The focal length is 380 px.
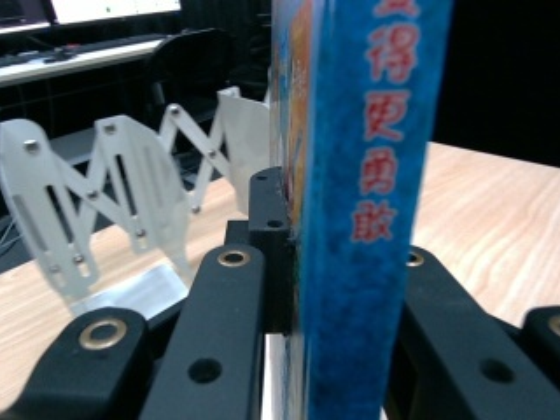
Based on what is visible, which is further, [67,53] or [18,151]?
[67,53]

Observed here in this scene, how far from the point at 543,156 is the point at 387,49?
34.52 inches

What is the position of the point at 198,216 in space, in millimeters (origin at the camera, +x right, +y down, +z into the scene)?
(-101, 8, 471)

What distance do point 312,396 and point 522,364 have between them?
0.101ft

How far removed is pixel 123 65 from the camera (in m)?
1.918

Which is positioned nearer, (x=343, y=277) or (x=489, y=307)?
(x=343, y=277)

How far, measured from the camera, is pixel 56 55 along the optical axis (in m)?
1.456

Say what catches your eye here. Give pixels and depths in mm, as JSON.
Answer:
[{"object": "book", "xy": [364, 202], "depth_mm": 50}, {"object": "rack", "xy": [102, 191], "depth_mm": 316}]

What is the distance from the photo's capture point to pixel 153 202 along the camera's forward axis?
0.324 metres

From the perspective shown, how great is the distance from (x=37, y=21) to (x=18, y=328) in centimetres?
172.2

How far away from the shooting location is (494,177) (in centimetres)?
49.6

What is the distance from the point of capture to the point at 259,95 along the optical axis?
73.22 inches

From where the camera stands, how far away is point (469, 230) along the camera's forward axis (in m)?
0.402

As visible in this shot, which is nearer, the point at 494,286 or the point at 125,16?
the point at 494,286

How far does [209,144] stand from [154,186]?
0.091m

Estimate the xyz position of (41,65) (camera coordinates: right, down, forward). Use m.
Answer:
(-0.861, -0.520, 1.340)

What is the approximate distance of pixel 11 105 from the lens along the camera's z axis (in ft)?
5.143

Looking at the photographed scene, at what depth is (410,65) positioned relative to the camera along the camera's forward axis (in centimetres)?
4.4
